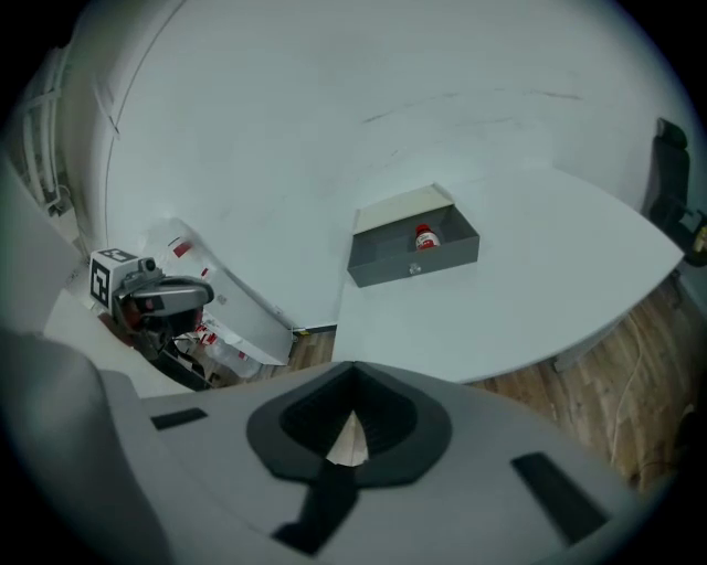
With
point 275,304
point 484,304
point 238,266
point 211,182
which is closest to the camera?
point 484,304

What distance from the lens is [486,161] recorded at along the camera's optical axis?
41.8 cm

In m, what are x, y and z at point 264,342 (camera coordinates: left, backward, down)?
(0.628, -1.062, 0.438)

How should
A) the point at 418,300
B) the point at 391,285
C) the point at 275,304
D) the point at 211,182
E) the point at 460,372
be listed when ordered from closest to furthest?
the point at 460,372 → the point at 418,300 → the point at 391,285 → the point at 211,182 → the point at 275,304

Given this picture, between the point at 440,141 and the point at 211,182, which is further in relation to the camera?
the point at 211,182

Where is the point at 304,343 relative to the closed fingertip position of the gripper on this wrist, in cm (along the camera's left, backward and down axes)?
(39.2, -117.8, 46.1)

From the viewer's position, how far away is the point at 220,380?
1.324 m

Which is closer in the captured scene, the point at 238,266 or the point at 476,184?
the point at 476,184

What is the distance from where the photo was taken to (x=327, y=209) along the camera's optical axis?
0.628 metres

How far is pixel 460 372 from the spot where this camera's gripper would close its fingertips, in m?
0.152

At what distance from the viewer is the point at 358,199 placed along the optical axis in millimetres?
590

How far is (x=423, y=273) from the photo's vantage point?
0.289 meters

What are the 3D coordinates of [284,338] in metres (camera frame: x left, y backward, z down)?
(0.549, -1.238, 0.459)

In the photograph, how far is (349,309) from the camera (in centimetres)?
31.1

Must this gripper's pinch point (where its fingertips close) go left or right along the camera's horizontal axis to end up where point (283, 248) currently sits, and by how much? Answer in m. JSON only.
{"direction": "left", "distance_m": 0.337}

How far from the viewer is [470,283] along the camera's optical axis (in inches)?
9.22

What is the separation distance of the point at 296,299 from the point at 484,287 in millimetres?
1008

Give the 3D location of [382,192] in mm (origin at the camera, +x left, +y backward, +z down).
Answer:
(-107, -563, -323)

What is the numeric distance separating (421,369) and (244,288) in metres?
1.179

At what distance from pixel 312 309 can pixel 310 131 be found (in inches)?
38.06

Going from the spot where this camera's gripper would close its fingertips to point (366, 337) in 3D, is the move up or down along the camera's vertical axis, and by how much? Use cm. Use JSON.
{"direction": "down", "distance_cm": 3.6}

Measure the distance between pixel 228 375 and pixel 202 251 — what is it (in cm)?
131.5

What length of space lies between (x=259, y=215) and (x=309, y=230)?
24.5cm

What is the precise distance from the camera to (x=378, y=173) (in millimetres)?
519

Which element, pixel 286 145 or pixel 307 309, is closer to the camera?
pixel 286 145

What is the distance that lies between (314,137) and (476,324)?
66.7cm

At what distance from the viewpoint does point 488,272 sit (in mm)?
229
